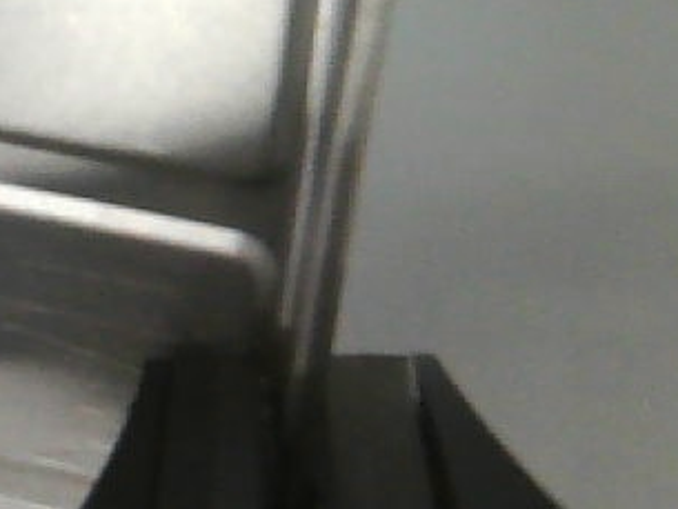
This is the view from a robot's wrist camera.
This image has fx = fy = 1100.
viewer distance to the spot at (187, 252): 12 cm
range to the spot at (110, 21): 11 cm
depth at the spot at (321, 283): 12 cm
true distance the spot at (214, 396) to the spot at (312, 232): 2 cm
depth to the spot at (312, 232): 12 cm
line length the spot at (123, 90) to the spot at (187, 252): 2 cm
the spot at (207, 92) z distance from camera: 11 cm
